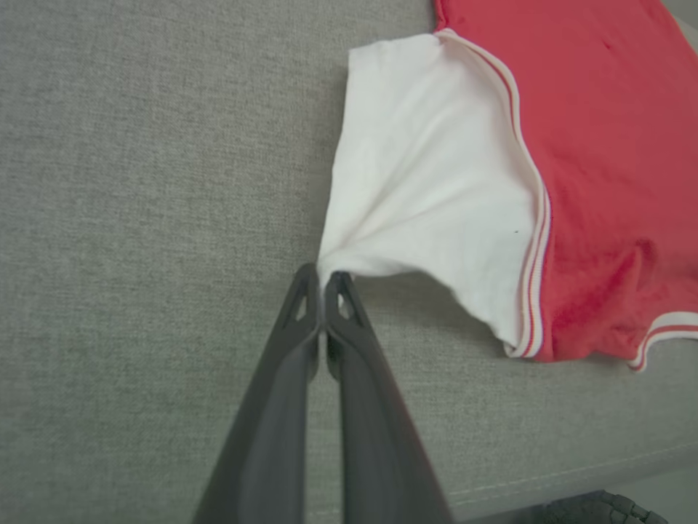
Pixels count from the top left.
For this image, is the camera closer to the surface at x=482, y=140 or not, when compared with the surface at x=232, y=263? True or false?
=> False
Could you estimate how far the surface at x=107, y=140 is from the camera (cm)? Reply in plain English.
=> Depth: 11.4 cm.
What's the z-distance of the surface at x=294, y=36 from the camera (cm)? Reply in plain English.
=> 15.7 cm from the camera.
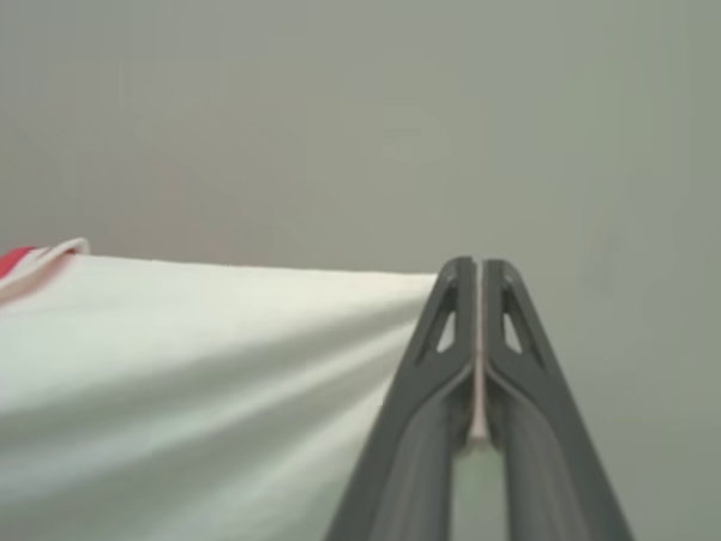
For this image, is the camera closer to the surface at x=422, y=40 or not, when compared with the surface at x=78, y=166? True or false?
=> True
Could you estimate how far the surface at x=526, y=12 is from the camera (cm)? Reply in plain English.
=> Depth: 29.0 cm.
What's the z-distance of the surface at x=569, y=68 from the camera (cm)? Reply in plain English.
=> 29.7 cm from the camera.
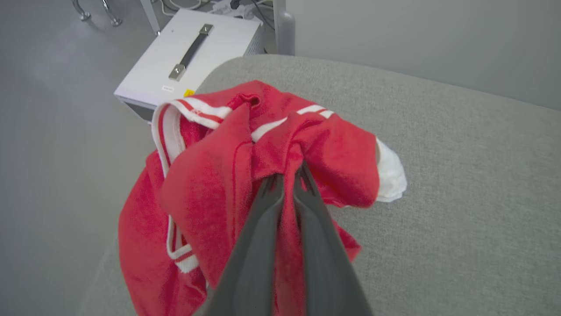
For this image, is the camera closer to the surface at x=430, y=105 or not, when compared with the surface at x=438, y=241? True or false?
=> False
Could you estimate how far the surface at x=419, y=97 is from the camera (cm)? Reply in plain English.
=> Depth: 24.1 cm.
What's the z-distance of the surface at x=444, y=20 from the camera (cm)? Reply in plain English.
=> 37.2 cm from the camera.
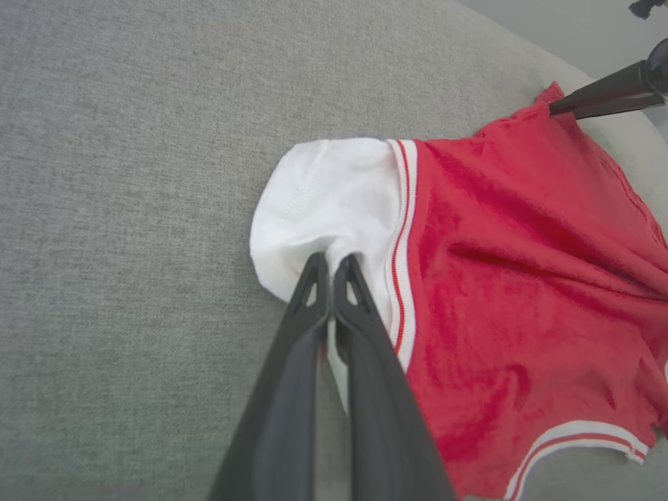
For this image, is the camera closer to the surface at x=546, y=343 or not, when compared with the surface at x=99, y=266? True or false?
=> False
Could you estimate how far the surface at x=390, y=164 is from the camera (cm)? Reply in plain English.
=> Depth: 17.8 cm.
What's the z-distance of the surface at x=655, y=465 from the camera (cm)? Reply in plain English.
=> 25.9 cm from the camera.
